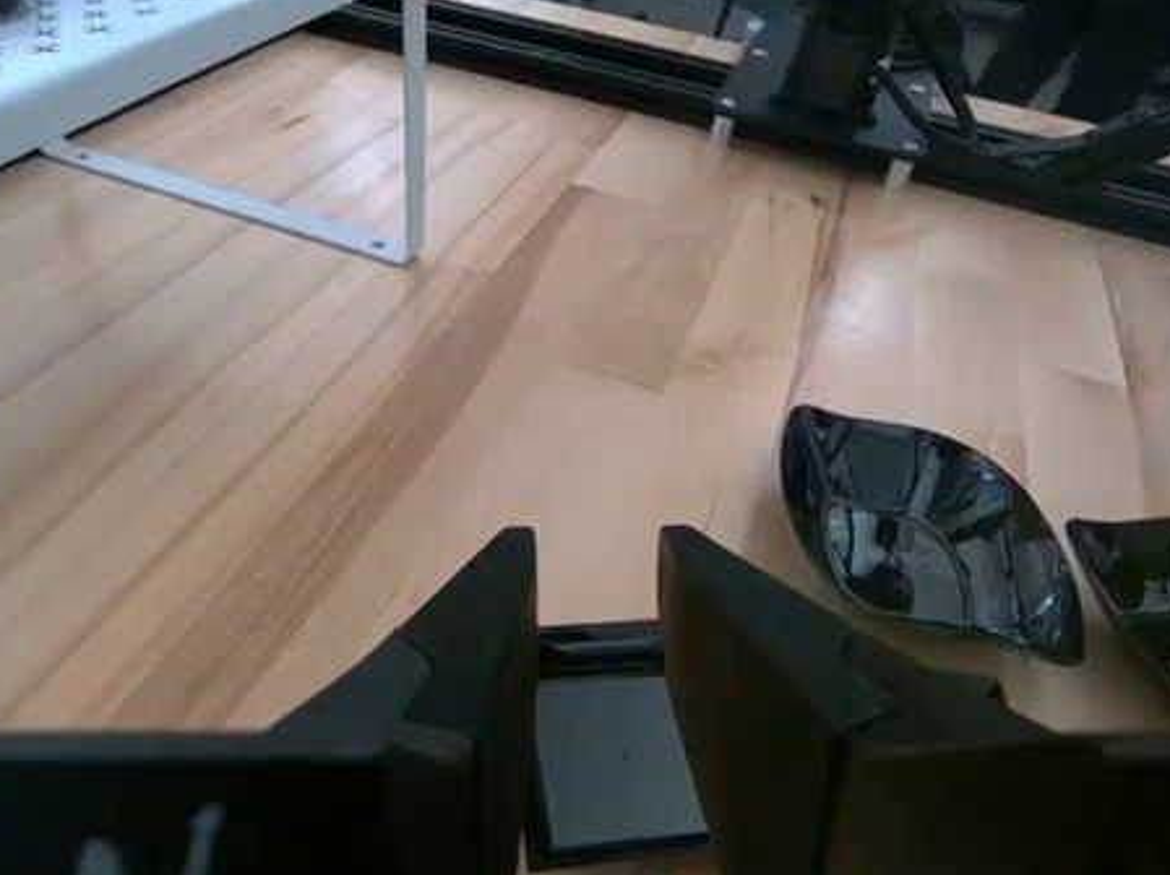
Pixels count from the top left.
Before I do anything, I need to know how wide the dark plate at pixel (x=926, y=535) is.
83 millimetres wide.
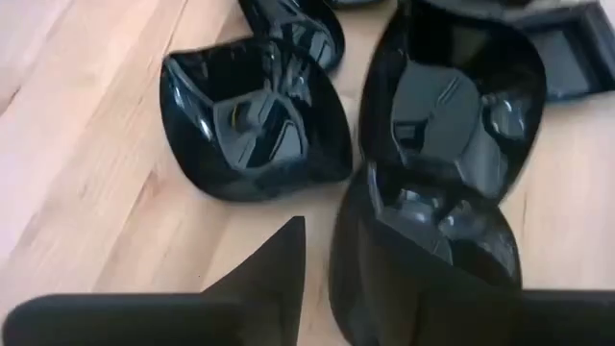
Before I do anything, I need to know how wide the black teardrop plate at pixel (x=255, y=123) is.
84 millimetres wide.
